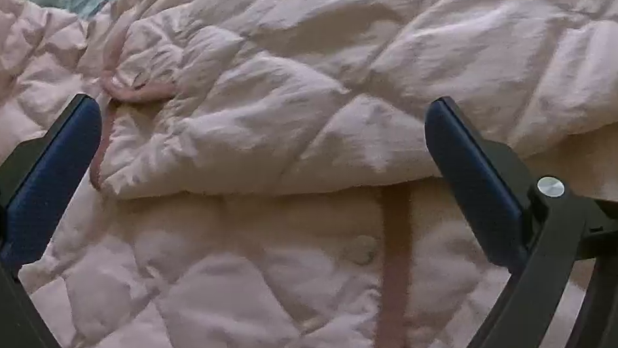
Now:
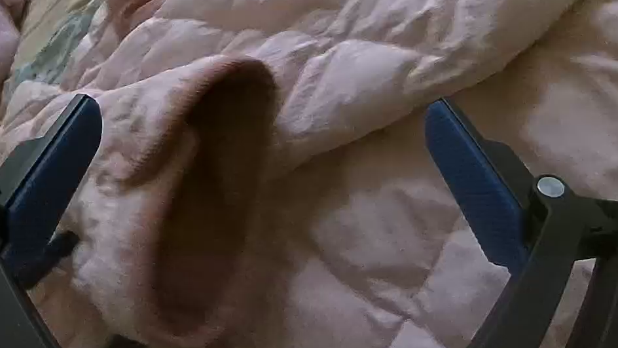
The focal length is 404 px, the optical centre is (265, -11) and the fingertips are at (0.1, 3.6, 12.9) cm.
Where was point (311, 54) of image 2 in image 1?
[568, 27]
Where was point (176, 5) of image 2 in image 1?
out of view
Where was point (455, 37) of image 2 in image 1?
out of view
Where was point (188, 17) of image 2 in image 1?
out of view
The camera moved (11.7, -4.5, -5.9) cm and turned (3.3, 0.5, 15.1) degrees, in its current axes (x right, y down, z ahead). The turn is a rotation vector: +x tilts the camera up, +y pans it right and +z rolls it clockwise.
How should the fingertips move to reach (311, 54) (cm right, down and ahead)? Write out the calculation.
Match in image 1: (568, 27)
Lens distortion: too large to triangulate
Estimated depth ≈ 20.8 cm
Right of the camera = (x − centre x) × depth / focal length = (311 − 265) × 20.8 / 404 = 2.4 cm
Down from the camera = (y − centre y) × depth / focal length = (54 − (-11)) × 20.8 / 404 = 3.3 cm
Offset = (right, down, depth) − fingertips = (2.4, 3.3, 20.8) − (0.1, 3.6, 12.9) = (2.3, -0.3, 7.9) cm
Between the fingers? no
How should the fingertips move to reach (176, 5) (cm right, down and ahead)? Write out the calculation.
Match in image 1: out of view, so can't triangulate
Estimated depth ≈ 29.8 cm
Right of the camera = (x − centre x) × depth / focal length = (176 − 265) × 29.8 / 404 = -6.6 cm
Down from the camera = (y − centre y) × depth / focal length = (5 − (-11)) × 29.8 / 404 = 1.2 cm
Offset = (right, down, depth) − fingertips = (-6.6, 1.2, 29.8) − (0.1, 3.6, 12.9) = (-6.7, -2.4, 16.9) cm
Between the fingers? no
